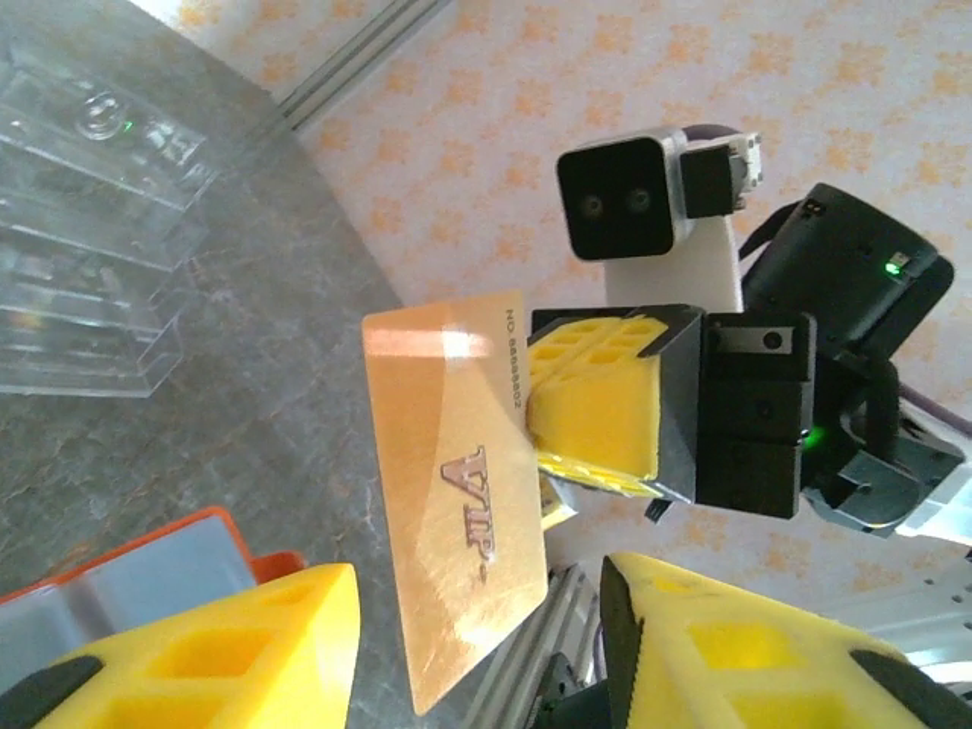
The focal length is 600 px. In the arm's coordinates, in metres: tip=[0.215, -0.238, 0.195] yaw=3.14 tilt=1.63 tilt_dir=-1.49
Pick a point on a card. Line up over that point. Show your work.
Card: at (457, 518)
Where the gripper would land: below the picture
Gap right in the picture ≈ 0.007 m
Gap up in the picture ≈ 0.038 m
Picture right, in the arm's axes = (cos(yaw), sin(yaw)) = (cos(3.14), sin(3.14)) = (-1.000, 0.002)
Picture up, in the arm's axes = (-sin(yaw), cos(yaw)) = (-0.002, -1.000)
Move = gap right × picture right + gap up × picture up = 0.007 × (-1.000, 0.002) + 0.038 × (-0.002, -1.000) = (-0.007, -0.038) m
Goal = tip + move = (0.215, -0.238) + (-0.007, -0.038) = (0.208, -0.276) m
Distance to move = √((-0.007)² + (-0.038)²) = 0.039 m
Lined up to begin with (within 0.02 m)? 0.039 ≥ 0.02, so no
